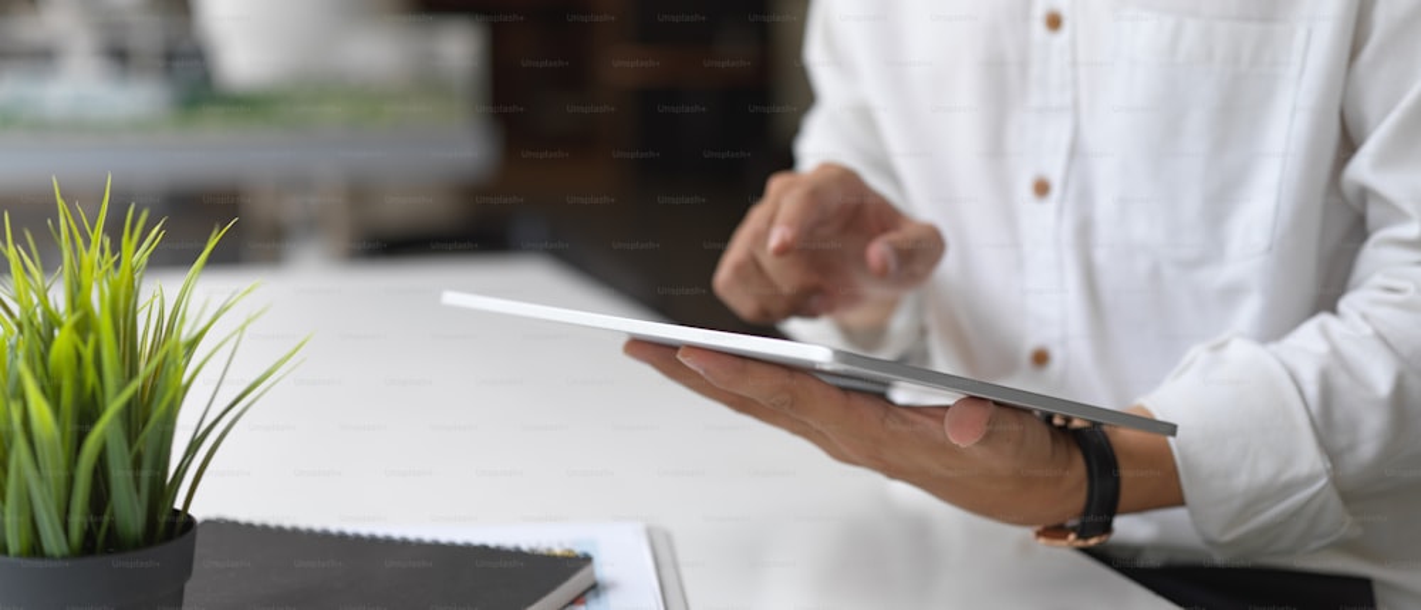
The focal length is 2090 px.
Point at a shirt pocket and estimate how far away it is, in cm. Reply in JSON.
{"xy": [1200, 132], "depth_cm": 103.4}
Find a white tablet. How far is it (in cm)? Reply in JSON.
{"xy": [810, 359], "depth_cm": 68.0}
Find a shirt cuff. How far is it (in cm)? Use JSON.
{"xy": [1248, 454], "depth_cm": 90.4}
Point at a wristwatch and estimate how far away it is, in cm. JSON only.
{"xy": [1094, 488], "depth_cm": 86.0}
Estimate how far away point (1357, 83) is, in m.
0.959
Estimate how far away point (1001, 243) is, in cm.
115.0
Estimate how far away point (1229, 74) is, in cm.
102.0
